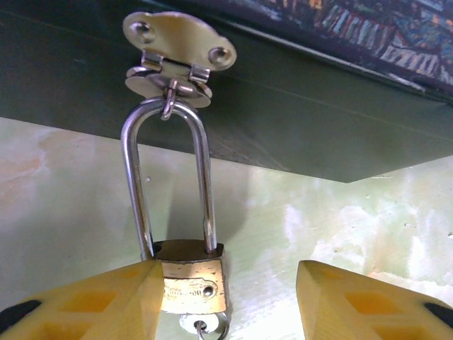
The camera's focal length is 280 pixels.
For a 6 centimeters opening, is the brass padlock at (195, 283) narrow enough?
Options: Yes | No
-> Yes
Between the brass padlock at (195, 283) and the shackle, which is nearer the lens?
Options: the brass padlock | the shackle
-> the shackle
